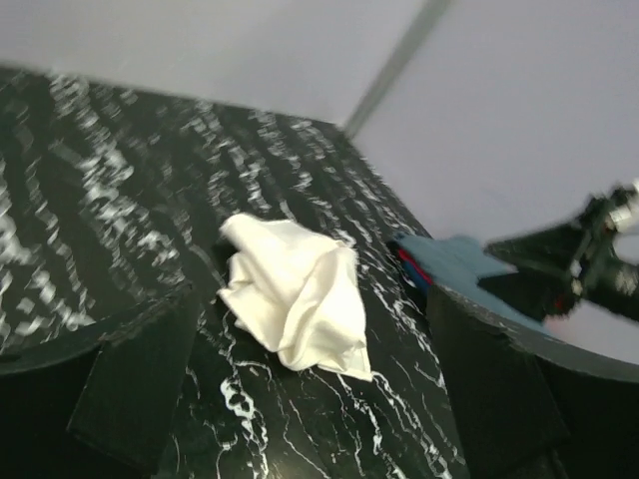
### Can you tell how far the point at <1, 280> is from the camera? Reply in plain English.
The range from the camera to the point at <1, 280> is 32.8 cm.

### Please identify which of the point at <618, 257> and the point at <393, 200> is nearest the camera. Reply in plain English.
Out of the point at <618, 257> and the point at <393, 200>, closest to the camera is the point at <618, 257>.

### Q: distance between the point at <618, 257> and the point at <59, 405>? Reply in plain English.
Measured in 3D, the distance from the point at <618, 257> to the point at <59, 405> is 46.6 cm.

